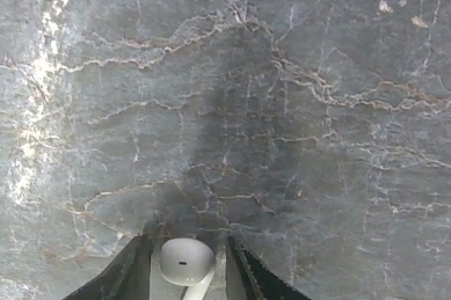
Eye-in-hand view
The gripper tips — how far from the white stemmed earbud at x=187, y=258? 0.4 centimeters
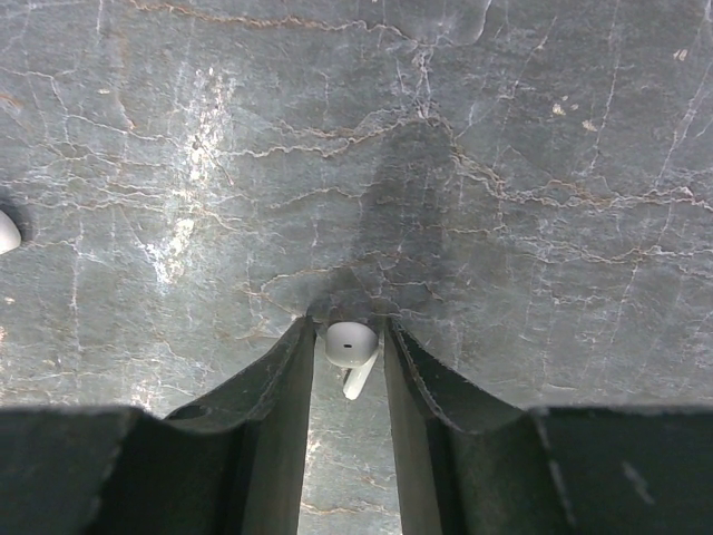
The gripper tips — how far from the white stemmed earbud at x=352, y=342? 0.5 centimeters
